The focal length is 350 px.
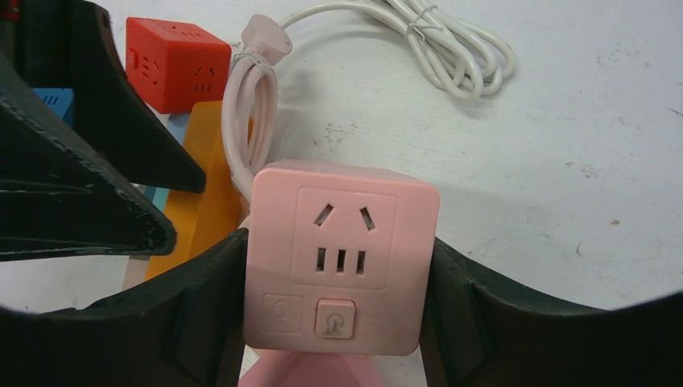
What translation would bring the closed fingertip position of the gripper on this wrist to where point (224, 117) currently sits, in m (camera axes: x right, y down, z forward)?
(-0.062, -0.061, 0.049)

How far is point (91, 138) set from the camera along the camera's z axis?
0.677 feet

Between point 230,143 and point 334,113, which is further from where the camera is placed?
point 334,113

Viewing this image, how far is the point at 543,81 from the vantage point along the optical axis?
0.26 metres

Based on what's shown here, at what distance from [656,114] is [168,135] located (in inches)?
12.73

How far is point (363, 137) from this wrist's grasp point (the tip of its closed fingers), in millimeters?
148

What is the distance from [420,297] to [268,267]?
0.157 ft

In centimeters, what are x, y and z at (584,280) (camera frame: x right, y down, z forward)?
(15.2, 5.4, 21.4)

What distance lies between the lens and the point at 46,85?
17.9 cm

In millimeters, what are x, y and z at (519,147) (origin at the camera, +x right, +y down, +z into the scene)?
(129, -32, 249)

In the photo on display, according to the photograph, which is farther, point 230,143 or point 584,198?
point 584,198

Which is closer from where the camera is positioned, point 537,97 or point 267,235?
point 267,235

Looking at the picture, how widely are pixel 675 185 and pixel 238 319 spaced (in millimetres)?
271

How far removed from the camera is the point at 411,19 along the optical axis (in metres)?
0.27

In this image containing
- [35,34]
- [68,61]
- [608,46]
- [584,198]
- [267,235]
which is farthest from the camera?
[608,46]

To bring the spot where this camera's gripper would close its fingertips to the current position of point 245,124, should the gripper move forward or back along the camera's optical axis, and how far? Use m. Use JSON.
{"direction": "forward", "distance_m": 0.057}

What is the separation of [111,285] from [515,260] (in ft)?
1.04

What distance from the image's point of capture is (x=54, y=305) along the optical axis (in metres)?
0.30

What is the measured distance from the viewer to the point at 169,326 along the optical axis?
0.07 meters

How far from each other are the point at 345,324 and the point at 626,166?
23.2 centimetres

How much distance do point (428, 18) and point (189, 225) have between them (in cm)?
23.0

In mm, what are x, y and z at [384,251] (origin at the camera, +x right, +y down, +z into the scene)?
(14, 18, 108)

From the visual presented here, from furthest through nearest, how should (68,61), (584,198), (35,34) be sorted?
(584,198) → (68,61) → (35,34)

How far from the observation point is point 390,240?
10.8cm

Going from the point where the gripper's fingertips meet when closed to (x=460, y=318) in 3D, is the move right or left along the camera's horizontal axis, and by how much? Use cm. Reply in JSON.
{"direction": "right", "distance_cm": 3.3}

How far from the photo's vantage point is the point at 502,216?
237 mm

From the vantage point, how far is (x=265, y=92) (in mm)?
225
